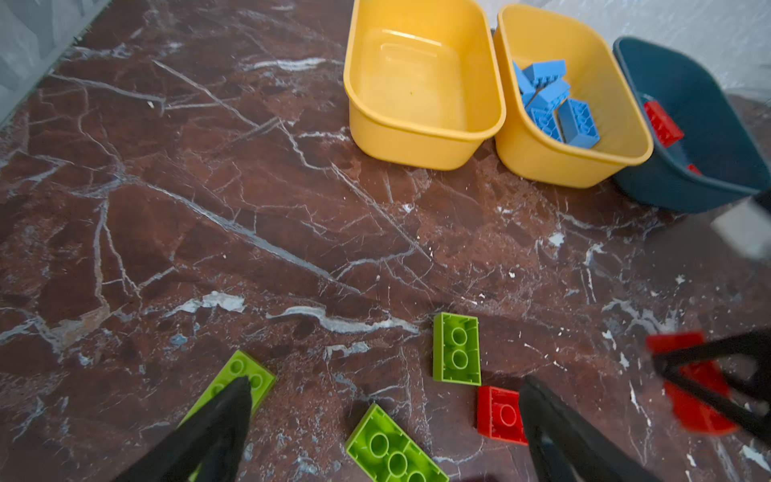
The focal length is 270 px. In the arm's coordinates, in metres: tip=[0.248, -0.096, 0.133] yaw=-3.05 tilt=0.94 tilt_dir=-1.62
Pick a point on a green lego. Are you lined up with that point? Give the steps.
Green lego: at (384, 450)
Spot straight below the gripper: (348, 390)
Gap right in the image ~ 0.023 m
Gap up in the image ~ -0.033 m
Image right, in the arm's axes = (cos(yaw), sin(yaw)) = (cos(-3.05), sin(-3.05)) = (-0.996, -0.091)
Image up, in the arm's axes = (-sin(yaw), cos(yaw)) = (0.091, -0.996)
Move = gap right * image right + gap up * image up = 0.023 * (-0.996, -0.091) + (-0.033) * (0.091, -0.996) = (-0.026, 0.031) m
Target = tip + move = (0.248, -0.096) + (-0.026, 0.031) = (0.222, -0.065) m
Length of the move = sqrt((-0.026)**2 + 0.031**2) = 0.040 m
Lined up (within 0.02 m)? 0.040 >= 0.02, so no
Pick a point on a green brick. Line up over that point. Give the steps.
Green brick: at (456, 330)
Spot straight below the gripper: (348, 390)
Gap right in the image ~ 0.084 m
Gap up in the image ~ 0.041 m
Image right, in the arm's axes = (cos(yaw), sin(yaw)) = (cos(-3.05), sin(-3.05)) = (-0.996, -0.091)
Image up, in the arm's axes = (-sin(yaw), cos(yaw)) = (0.091, -0.996)
Move = gap right * image right + gap up * image up = 0.084 * (-0.996, -0.091) + 0.041 * (0.091, -0.996) = (-0.080, -0.048) m
Target = tip + move = (0.248, -0.096) + (-0.080, -0.048) = (0.168, -0.144) m
Length of the move = sqrt((-0.080)**2 + (-0.048)**2) = 0.093 m
Lined up before moving (within 0.02 m)? 0.093 >= 0.02, so no
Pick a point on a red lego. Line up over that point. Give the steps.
Red lego: at (499, 420)
Spot straight below the gripper: (348, 390)
Gap right in the image ~ 0.111 m
Gap up in the image ~ -0.019 m
Image right, in the arm's axes = (cos(yaw), sin(yaw)) = (cos(-3.05), sin(-3.05)) = (-0.996, -0.091)
Image up, in the arm's axes = (-sin(yaw), cos(yaw)) = (0.091, -0.996)
Move = gap right * image right + gap up * image up = 0.111 * (-0.996, -0.091) + (-0.019) * (0.091, -0.996) = (-0.112, 0.009) m
Target = tip + move = (0.248, -0.096) + (-0.112, 0.009) = (0.136, -0.087) m
Length of the move = sqrt((-0.112)**2 + 0.009**2) = 0.112 m
Lined up before moving (within 0.02 m)? 0.112 >= 0.02, so no
